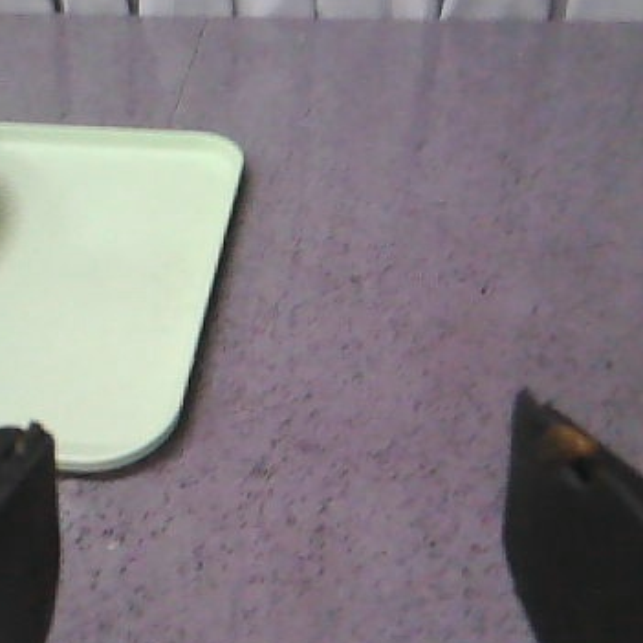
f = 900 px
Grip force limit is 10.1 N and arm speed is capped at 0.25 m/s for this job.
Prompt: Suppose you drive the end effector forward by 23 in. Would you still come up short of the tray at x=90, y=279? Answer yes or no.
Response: no

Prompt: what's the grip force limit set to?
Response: 10.1 N

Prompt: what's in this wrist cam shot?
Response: A pale tray with rounded corners sits at the left on a speckled purplish surface, with two dark gripper fingers at the bottom edges and pale folded material along the top.

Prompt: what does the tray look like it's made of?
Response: It looks like smooth plastic.

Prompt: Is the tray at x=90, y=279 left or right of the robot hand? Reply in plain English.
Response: Compared with the jaws, the tray at x=90, y=279 is off to the left.

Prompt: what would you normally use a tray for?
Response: Carrying or holding food and other small items.

